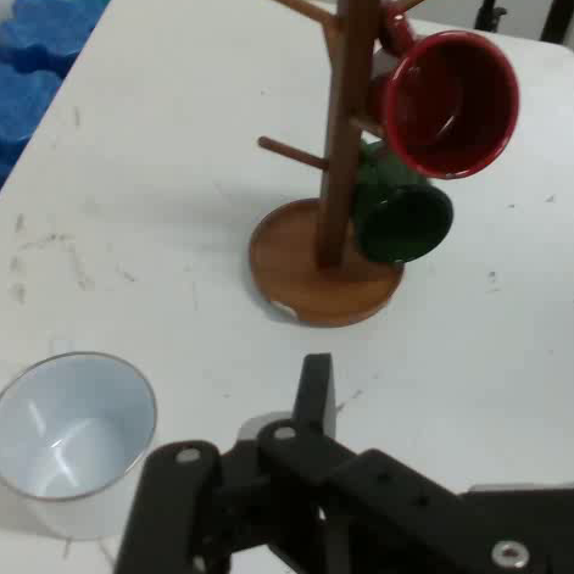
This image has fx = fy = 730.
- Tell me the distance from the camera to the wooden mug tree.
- In camera coordinates, the wooden mug tree has a depth of 68.4 cm.
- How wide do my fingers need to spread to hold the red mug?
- To grasp the red mug, the gripper must open about 10.2 cm.
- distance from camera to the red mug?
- In camera coordinates, the red mug has a depth of 58.6 cm.
